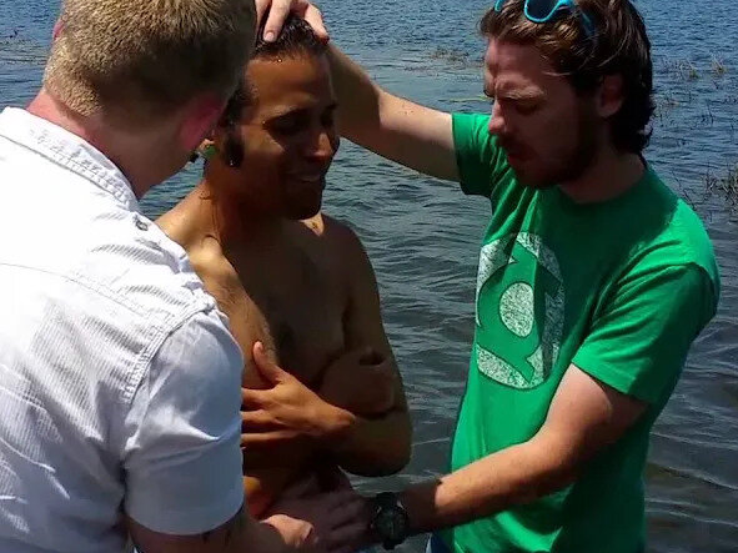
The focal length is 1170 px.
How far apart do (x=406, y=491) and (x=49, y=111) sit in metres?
1.53

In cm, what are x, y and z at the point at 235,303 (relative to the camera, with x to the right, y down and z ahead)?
(-33, 7, 293)

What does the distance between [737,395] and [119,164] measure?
25.7ft

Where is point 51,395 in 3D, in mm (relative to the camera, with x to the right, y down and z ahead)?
(-487, 182, 1809)

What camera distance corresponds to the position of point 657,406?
10.2 ft

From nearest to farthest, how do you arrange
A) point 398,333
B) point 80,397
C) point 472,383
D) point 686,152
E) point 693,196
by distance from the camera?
point 80,397 < point 472,383 < point 398,333 < point 693,196 < point 686,152

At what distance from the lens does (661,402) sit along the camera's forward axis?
3.11 meters

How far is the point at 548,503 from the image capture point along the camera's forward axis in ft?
10.8

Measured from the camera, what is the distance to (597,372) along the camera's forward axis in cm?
299

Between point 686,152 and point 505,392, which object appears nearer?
point 505,392

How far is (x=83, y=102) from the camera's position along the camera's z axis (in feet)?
6.52

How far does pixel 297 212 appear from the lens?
9.82ft

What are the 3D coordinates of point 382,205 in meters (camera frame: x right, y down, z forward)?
(0.17, -0.90, 14.77)

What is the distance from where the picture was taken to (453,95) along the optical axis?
2277cm

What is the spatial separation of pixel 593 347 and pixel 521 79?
758 mm

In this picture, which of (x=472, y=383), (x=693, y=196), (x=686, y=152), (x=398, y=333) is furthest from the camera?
(x=686, y=152)

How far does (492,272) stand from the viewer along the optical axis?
3589 mm

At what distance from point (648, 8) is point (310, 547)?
167ft

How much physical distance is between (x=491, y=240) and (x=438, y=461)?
14.7 ft

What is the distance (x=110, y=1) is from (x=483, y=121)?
1994 millimetres

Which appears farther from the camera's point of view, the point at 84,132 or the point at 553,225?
the point at 553,225

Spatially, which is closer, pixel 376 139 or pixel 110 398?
pixel 110 398

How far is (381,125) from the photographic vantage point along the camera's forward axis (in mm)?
3908
